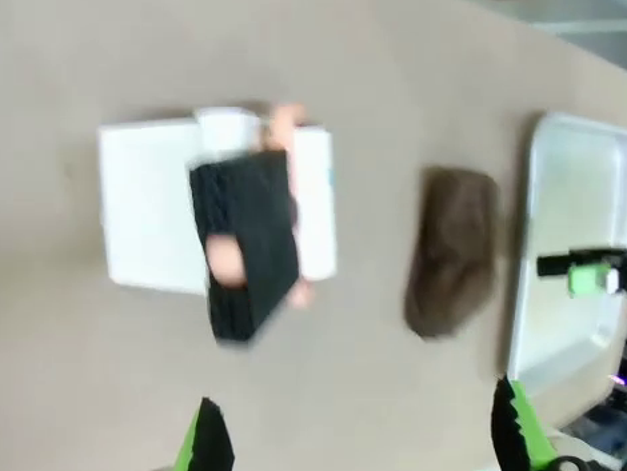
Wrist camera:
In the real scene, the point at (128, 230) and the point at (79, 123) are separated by 7.9 cm, point to point.
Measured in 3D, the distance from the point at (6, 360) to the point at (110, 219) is 12.4 cm.
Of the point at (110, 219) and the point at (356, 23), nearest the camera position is the point at (110, 219).
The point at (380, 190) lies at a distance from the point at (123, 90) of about 23.2 cm.
